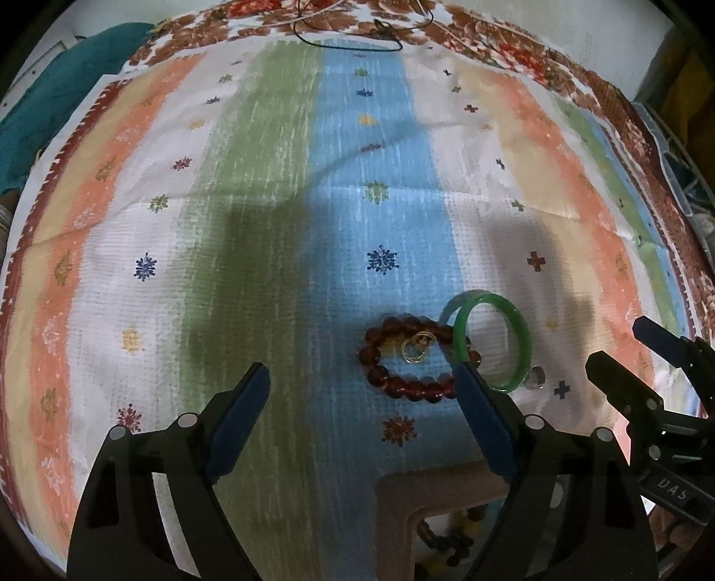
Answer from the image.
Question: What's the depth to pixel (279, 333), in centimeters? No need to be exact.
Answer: 17 cm.

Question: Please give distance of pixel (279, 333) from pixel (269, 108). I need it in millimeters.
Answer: 245 mm.

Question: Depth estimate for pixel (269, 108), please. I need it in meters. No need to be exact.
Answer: 0.24 m.

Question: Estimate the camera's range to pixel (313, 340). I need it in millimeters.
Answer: 169 mm.

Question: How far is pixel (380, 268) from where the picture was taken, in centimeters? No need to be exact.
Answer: 19 cm.

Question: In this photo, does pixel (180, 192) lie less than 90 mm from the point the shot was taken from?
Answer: No.

